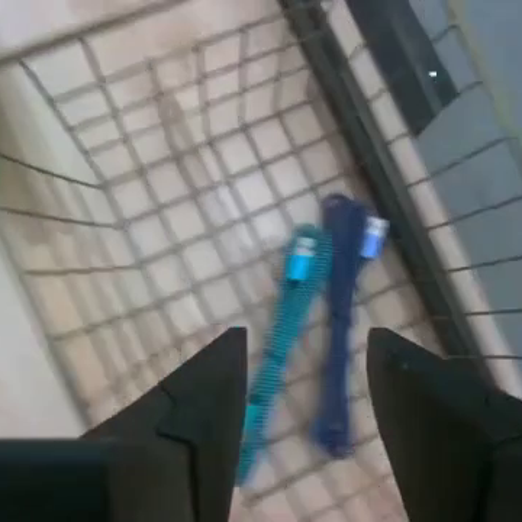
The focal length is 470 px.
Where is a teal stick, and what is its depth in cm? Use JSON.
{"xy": [284, 341], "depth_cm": 30.5}
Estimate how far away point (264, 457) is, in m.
0.308
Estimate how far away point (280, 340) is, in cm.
30.5
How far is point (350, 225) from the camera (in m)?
0.316
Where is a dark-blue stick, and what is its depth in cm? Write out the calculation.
Location: (338, 326)
Edges: (334, 457), (345, 196)
Apparent size = sqrt((345 - 334)**2 + (457 - 196)**2) = 261 px
Real size ~ 17.4 cm
Distance = focal length * real size / apparent size = 470 * 17.4 / 261 = 31.3 cm
